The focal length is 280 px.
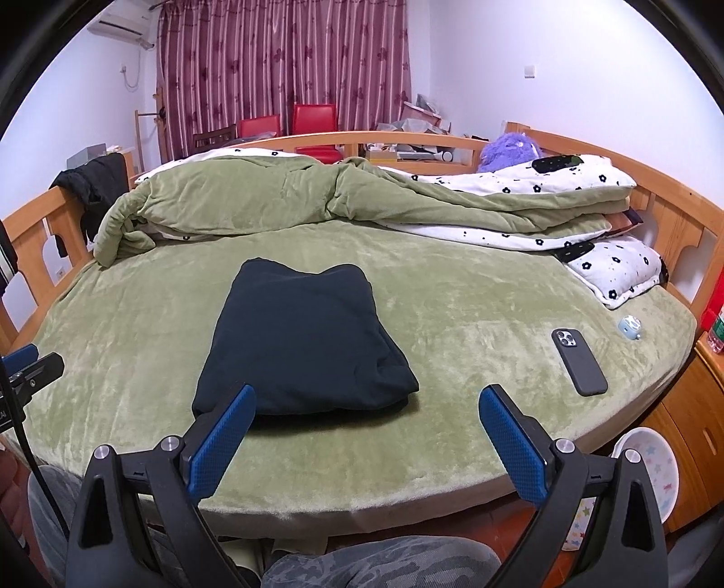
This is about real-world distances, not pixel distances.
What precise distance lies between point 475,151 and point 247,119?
194.1 cm

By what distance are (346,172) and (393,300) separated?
0.532 meters

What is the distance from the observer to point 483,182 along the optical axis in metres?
0.805

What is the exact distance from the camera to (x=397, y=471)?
0.890 feet

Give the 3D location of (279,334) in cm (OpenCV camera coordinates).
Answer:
(-11.8, 3.6, 36.3)

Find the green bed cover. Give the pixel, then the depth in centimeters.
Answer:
[475, 308], 49.2 centimeters

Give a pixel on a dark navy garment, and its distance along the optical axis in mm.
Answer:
(306, 344), 354 mm

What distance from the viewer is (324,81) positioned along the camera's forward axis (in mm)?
1821

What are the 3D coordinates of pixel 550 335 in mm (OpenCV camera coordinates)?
(330, 50, 428)

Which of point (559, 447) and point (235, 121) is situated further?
point (235, 121)

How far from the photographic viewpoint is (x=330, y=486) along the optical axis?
258 mm

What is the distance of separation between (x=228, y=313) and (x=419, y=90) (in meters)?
2.733

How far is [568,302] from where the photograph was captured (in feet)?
1.669

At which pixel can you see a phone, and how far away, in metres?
(578, 362), 0.373 metres

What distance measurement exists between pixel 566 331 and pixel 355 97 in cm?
254.3

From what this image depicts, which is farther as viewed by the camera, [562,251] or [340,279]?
[562,251]

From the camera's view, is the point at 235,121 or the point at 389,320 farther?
the point at 235,121

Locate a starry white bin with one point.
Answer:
[652,471]

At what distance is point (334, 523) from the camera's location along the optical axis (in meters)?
0.259

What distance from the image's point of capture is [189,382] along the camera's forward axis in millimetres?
350

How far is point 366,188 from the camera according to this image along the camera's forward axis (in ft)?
2.543
